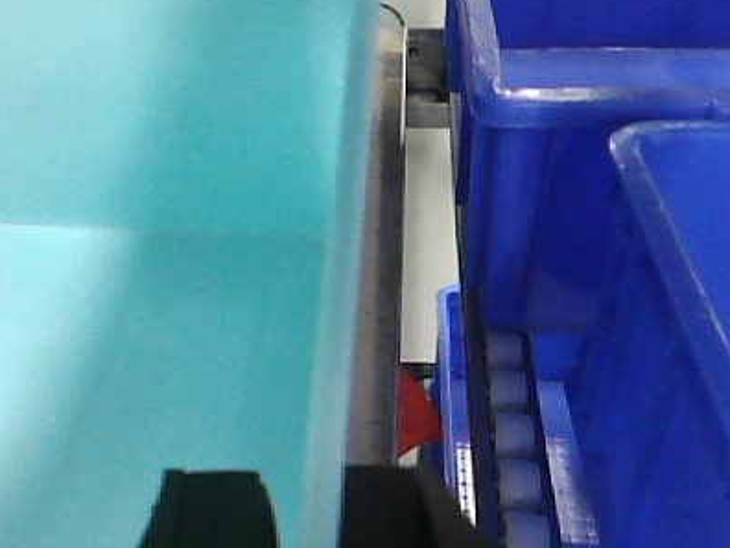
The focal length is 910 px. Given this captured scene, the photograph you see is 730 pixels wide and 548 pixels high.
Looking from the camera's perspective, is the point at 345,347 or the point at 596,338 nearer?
the point at 345,347

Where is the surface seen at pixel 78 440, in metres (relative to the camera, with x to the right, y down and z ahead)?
(-0.068, 0.040, 0.213)

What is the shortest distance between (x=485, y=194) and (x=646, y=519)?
0.206m

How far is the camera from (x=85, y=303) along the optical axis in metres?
0.239

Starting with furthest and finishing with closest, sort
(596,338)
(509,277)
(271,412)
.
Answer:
(509,277) → (596,338) → (271,412)

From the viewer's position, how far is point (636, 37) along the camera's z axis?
3.055ft

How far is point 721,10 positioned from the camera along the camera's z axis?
0.910 m

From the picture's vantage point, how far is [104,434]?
8.37 inches

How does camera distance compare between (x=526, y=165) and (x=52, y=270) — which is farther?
(x=526, y=165)

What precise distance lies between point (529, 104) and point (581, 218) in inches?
3.27

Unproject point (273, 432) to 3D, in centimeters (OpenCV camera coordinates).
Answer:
(-2.5, 4.3, 24.3)

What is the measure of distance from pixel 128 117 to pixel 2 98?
0.109 feet

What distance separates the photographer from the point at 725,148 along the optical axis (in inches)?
18.27

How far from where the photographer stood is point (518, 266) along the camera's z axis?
56.9 cm

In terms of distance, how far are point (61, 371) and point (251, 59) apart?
0.091 m

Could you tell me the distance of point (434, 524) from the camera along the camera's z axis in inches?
4.04

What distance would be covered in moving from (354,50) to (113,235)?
10.7 centimetres

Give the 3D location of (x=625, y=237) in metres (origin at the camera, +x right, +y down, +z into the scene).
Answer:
(0.119, -0.017, 0.432)

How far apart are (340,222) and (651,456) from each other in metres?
0.301

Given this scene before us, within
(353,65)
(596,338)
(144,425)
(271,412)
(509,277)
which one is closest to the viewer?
(353,65)

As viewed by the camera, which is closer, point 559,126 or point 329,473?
point 329,473

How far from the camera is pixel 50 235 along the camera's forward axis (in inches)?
9.92

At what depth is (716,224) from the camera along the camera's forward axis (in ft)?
1.607
